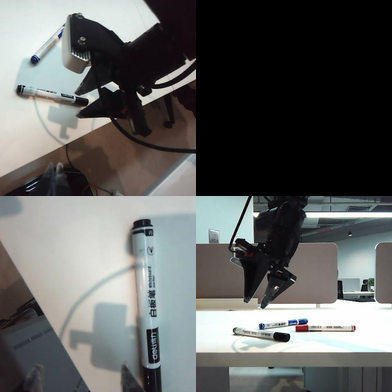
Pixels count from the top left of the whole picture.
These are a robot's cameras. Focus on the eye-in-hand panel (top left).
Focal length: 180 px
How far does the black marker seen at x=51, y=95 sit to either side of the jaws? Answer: left 0.034 metres
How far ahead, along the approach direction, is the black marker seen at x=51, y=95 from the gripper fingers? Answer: about 0.242 metres
